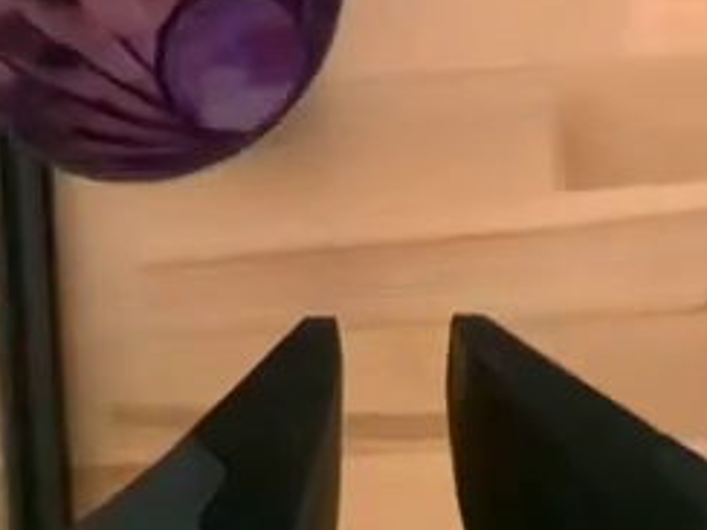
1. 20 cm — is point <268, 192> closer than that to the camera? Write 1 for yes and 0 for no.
0
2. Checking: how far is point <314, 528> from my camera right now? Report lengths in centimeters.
About 7.0 cm.
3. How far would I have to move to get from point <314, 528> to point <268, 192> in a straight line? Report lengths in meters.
About 0.277 m.
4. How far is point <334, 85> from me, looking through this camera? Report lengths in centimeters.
About 33.7 cm.
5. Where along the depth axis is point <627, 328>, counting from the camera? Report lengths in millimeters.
About 344 mm.
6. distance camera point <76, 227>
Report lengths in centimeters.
About 34.4 cm.
